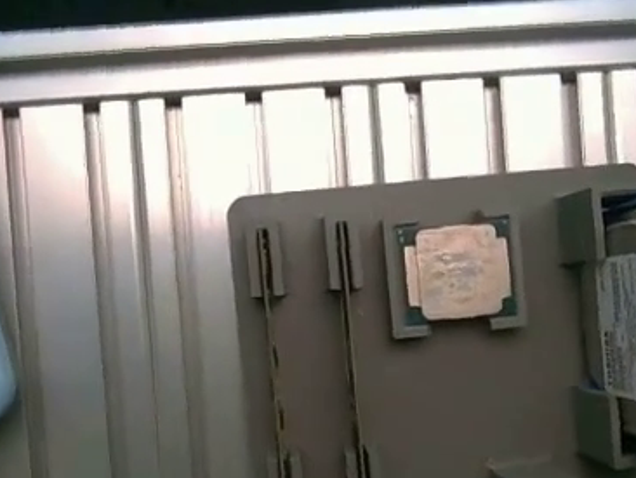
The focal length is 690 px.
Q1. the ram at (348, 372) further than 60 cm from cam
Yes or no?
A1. No

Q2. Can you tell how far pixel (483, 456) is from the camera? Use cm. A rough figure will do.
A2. Looks like 33 cm.

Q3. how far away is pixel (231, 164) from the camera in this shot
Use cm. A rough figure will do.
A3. 34 cm from the camera.

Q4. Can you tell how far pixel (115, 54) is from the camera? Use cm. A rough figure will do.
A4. I'd estimate 34 cm.

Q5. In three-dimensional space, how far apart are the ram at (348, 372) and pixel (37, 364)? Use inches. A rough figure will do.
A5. It comes to 6 in.

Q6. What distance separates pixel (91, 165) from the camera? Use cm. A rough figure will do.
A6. 34 cm.

